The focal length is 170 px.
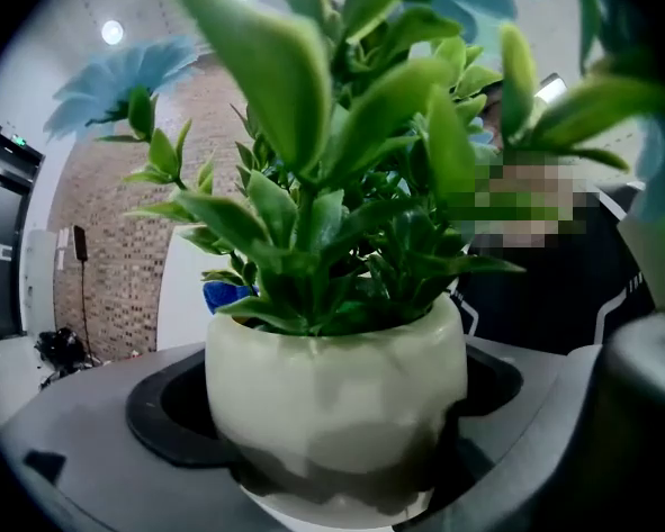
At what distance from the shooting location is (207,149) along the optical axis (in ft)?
4.614

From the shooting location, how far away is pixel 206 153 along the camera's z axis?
140.3 cm

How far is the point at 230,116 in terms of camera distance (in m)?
1.465

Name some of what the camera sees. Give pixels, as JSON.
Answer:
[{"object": "flower pot", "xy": [337, 388]}]

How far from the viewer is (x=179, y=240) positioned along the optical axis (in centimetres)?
123.7

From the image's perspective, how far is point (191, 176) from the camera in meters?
1.368

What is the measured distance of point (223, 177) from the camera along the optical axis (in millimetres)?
1438

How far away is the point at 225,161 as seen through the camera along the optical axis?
1.446m
